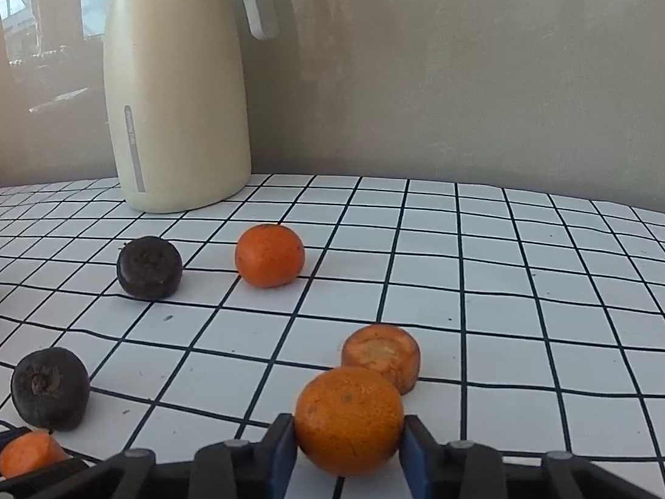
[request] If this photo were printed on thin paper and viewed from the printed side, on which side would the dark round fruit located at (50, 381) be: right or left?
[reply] left
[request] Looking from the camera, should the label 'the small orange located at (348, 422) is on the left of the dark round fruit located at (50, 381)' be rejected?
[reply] yes
